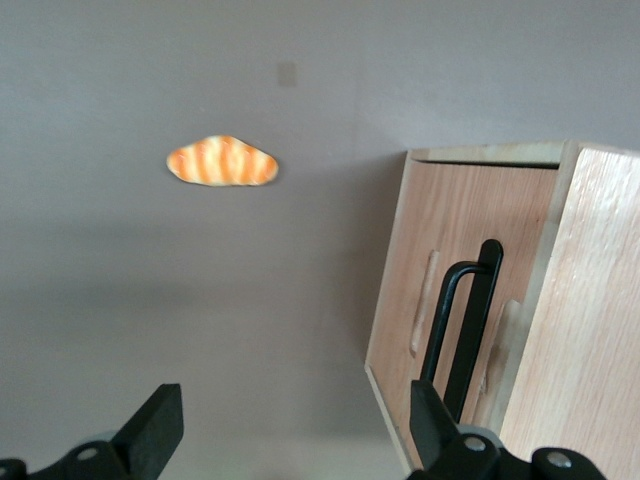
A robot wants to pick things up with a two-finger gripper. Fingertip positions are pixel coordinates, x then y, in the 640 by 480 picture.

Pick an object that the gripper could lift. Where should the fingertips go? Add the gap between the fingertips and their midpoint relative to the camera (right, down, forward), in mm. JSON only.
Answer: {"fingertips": [[224, 128], [226, 192]], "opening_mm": 82, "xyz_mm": [-128, -111, 509]}

